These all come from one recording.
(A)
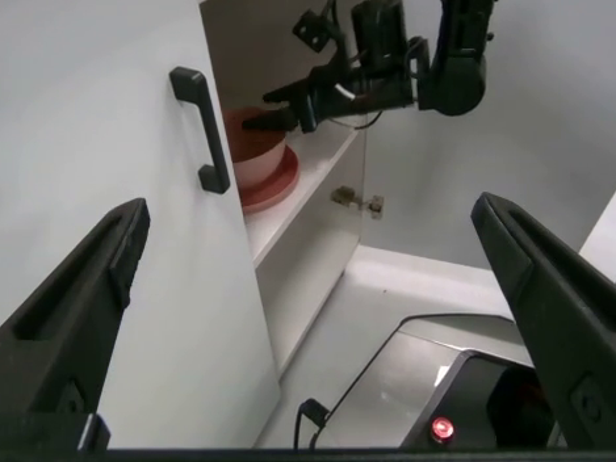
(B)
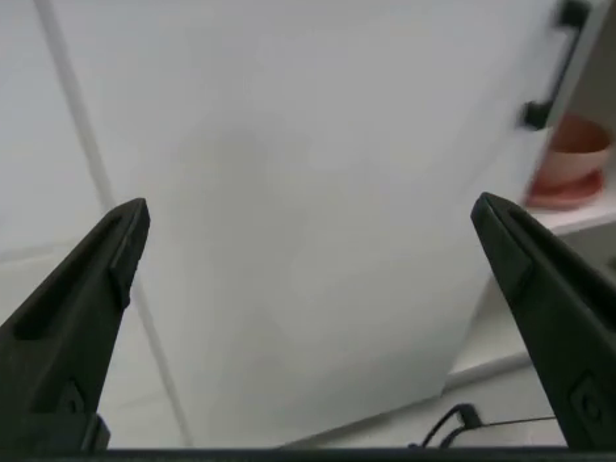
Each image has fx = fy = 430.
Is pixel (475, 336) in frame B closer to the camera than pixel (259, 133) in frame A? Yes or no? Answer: No
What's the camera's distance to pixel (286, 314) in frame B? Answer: 41.1 centimeters
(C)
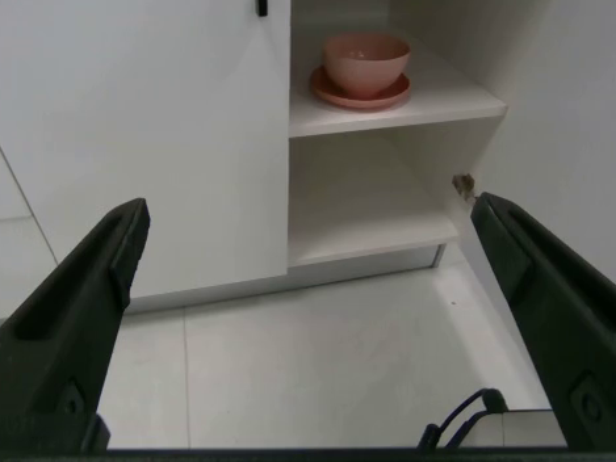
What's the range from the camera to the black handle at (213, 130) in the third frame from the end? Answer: 30.2 centimeters
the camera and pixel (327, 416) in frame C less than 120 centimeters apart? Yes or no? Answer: Yes
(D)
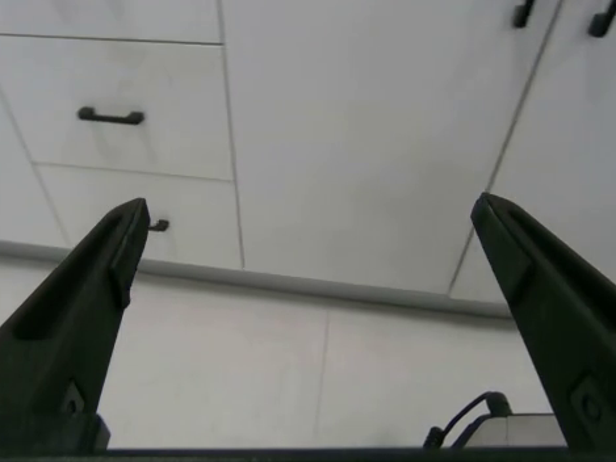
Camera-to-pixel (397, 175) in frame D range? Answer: 65.0 centimeters
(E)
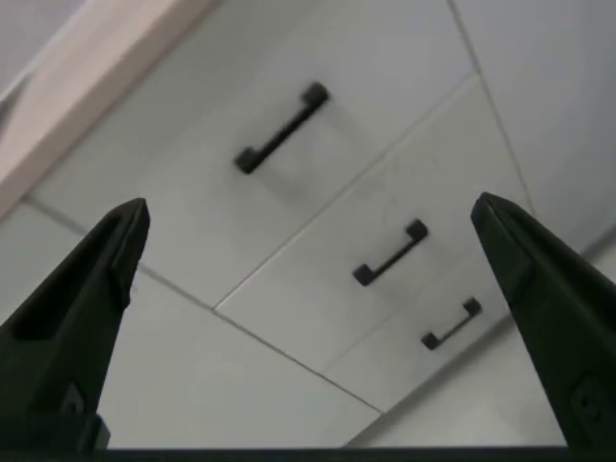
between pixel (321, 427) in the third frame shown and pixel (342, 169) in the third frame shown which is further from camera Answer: Pixel (342, 169) in the third frame shown
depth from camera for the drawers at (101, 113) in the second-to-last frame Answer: 64.5 centimeters
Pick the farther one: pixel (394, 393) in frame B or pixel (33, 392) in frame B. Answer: Pixel (394, 393) in frame B
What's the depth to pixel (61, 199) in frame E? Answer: 33.8 centimeters
